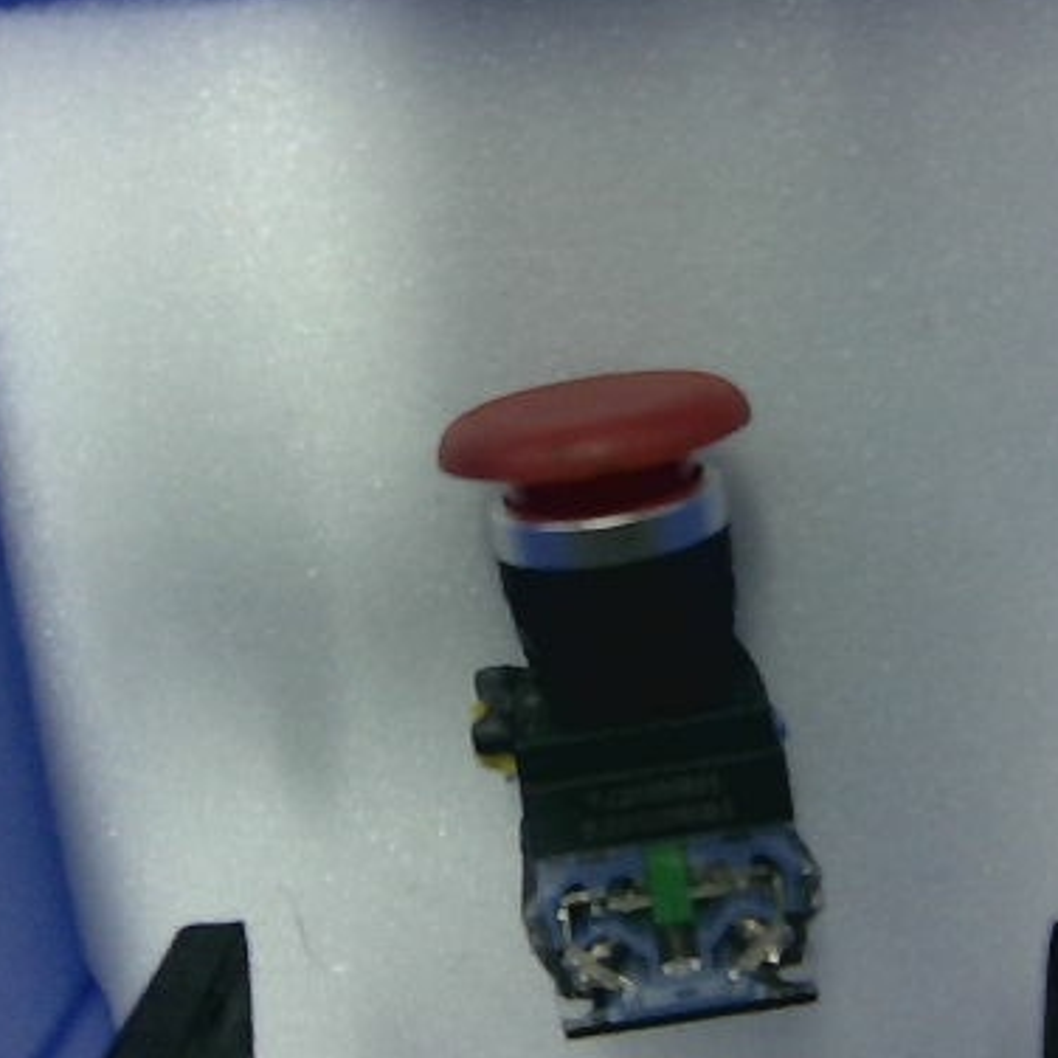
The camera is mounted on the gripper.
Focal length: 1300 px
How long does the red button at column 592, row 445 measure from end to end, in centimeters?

4.0 centimeters.

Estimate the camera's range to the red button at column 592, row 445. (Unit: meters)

0.161 meters.

